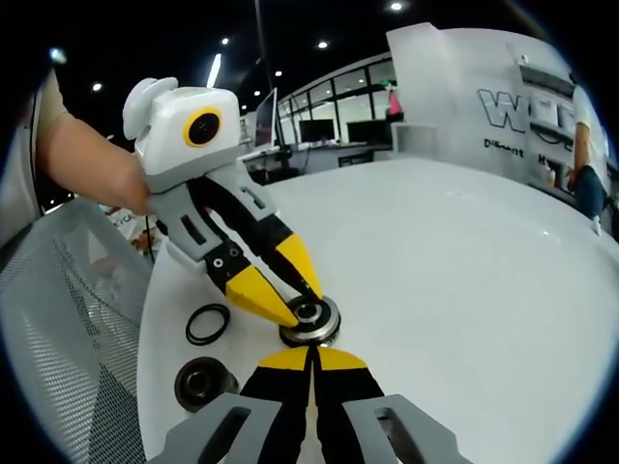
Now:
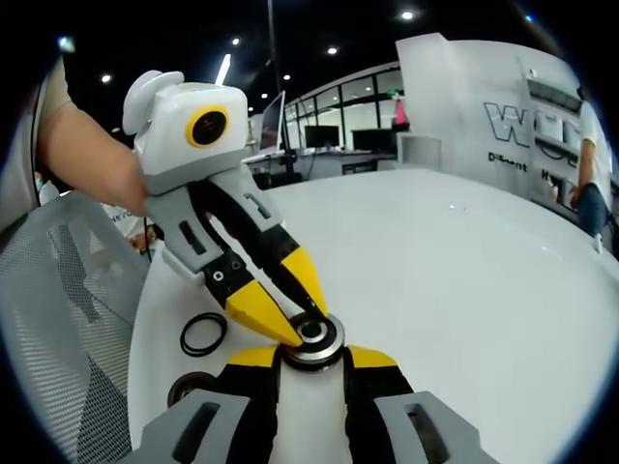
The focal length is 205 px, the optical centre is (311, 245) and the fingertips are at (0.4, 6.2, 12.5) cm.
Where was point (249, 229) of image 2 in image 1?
[245, 219]
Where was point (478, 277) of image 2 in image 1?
[471, 260]
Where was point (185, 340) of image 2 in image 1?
[190, 331]
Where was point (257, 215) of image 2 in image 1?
[253, 206]
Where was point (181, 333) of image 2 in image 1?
[186, 325]
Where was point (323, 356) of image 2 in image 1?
[318, 335]
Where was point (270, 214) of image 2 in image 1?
[264, 204]
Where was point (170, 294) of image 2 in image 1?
[175, 287]
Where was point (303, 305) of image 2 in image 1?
[299, 289]
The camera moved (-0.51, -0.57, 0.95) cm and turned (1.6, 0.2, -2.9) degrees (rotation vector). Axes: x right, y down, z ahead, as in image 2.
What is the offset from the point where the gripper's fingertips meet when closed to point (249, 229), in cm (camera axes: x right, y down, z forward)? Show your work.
In image 1: (245, 219)
Lens distortion: small
Without the rotation = (245, 219) rotated by (-1.6, -0.2, 2.9) degrees = (246, 221)
Parallax in y = 221 − 229 = -8 px, too small to triangulate
Estimated depth ≈ 13.2 cm
Right of the camera ≈ -4.2 cm
Down from the camera ≈ -1.1 cm
From the fingertips = (right, down, depth) − fingertips = (-4.2, -1.1, 13.2) − (0.4, 6.2, 12.5) = (-4.6, -7.3, 0.7) cm
Would the fingertips close on that exact spot? no
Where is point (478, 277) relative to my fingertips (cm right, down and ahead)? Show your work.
In image 1: (471, 260)
Lens distortion: too large to triangulate
Estimated depth ≈ 17.0 cm
Right of the camera ≈ 18.5 cm
Down from the camera ≈ 3.6 cm
From the fingertips = (right, down, depth) − fingertips = (18.5, 3.6, 17.0) − (0.4, 6.2, 12.5) = (18.1, -2.6, 4.5) cm
Would the fingertips close on that exact spot? no
